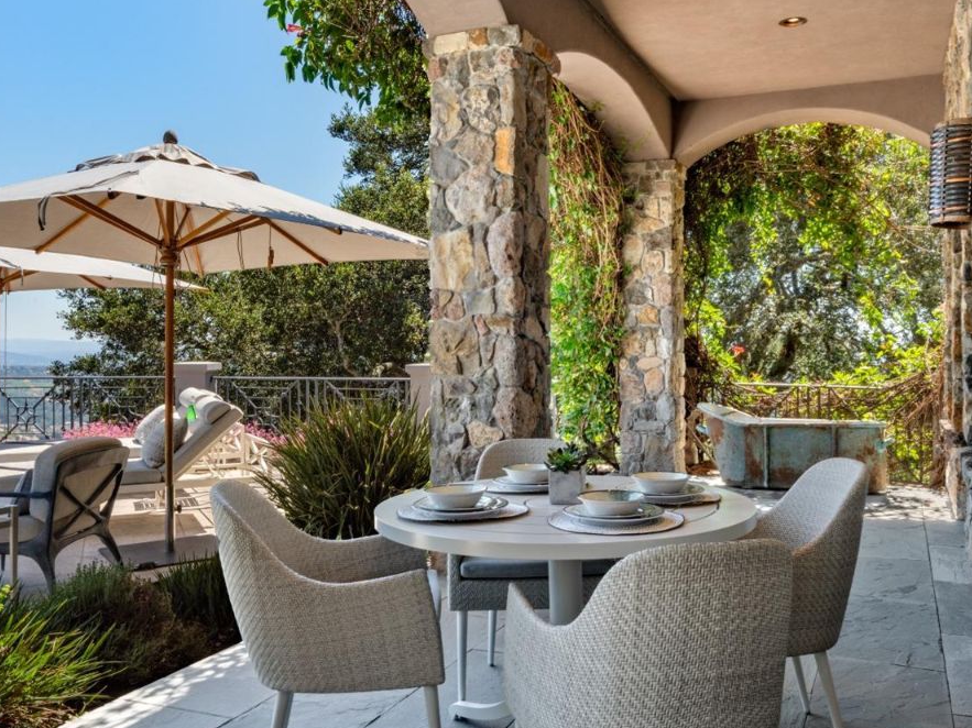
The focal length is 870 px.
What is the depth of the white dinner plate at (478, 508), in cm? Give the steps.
Opposite edges: (413, 507), (507, 503)
Physical span: about 24.1 cm
Span in the image = sqrt((507 - 413)^2 + (507 - 503)^2) = 94 px
Depth = focal length * physical span / span in the image = 870 * 24.1 / 94 = 223.1 cm
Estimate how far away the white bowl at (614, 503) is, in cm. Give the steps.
Opposite edges: (580, 501), (642, 501)
Physical span: about 14.5 cm
Span in the image = 642 - 580 = 62 px
Depth = focal length * physical span / span in the image = 870 * 14.5 / 62 = 203.5 cm
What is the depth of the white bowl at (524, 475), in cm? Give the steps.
Opposite edges: (503, 470), (549, 470)
Physical span: about 13.6 cm
Span in the image = 549 - 503 = 46 px
Depth = focal length * physical span / span in the image = 870 * 13.6 / 46 = 257.2 cm
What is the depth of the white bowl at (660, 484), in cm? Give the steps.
Opposite edges: (630, 477), (689, 477)
Physical span: about 16.3 cm
Span in the image = 689 - 630 = 59 px
Depth = focal length * physical span / span in the image = 870 * 16.3 / 59 = 240.4 cm
